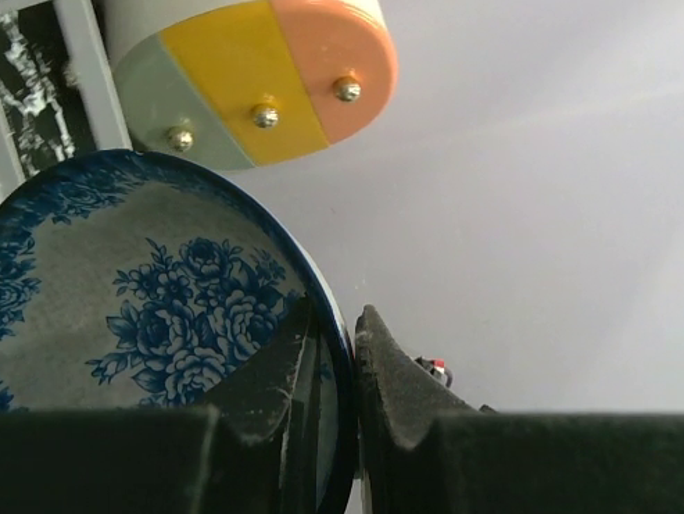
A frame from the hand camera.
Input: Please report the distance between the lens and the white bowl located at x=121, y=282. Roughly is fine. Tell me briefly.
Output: The white bowl located at x=121, y=282 appears at a camera distance of 16 centimeters.
